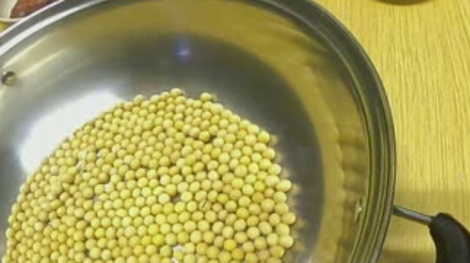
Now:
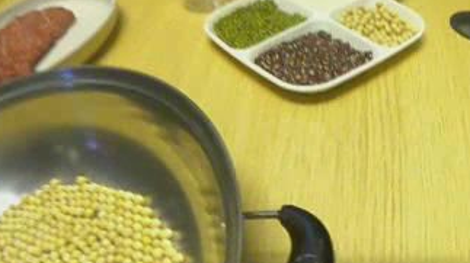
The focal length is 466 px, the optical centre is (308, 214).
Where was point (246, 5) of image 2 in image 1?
out of view
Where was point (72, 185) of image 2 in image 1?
[160, 95]
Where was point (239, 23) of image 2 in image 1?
out of view
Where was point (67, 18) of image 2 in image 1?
out of view
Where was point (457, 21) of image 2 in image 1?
out of view
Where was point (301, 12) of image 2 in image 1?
out of view
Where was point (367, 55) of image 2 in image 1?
out of view
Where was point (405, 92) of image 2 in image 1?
out of view
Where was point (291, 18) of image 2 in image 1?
out of view
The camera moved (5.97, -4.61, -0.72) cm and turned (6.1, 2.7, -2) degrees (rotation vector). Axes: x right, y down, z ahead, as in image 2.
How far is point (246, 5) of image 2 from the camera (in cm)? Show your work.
In image 1: out of view, so can't triangulate
Estimated depth: about 40.0 cm
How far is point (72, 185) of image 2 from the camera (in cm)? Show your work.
In image 1: (160, 95)
Lens distortion: too large to triangulate
Estimated depth: about 29.2 cm
